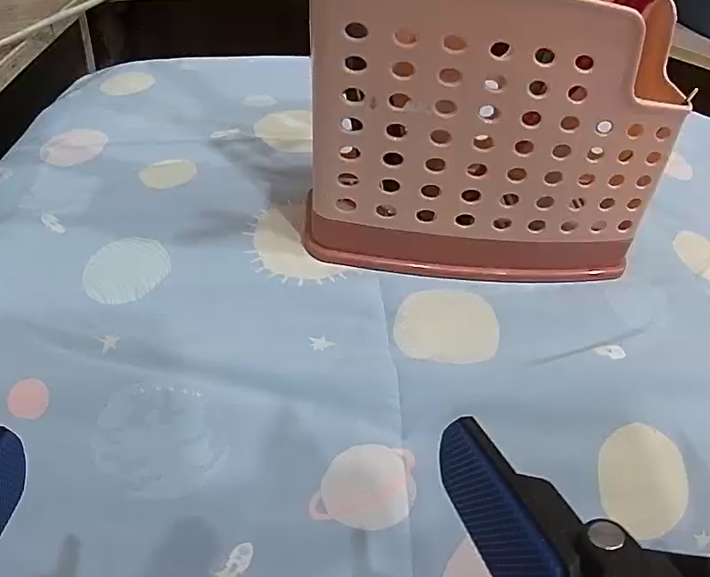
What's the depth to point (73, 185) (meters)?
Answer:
0.295 metres
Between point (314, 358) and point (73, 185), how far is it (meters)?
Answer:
0.191 metres
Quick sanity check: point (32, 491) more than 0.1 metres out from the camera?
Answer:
Yes
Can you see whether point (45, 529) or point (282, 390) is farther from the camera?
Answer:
Point (282, 390)
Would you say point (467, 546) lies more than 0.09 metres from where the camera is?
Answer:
Yes
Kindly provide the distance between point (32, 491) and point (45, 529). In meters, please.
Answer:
0.018 metres
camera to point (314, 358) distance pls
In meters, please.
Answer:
0.230 metres
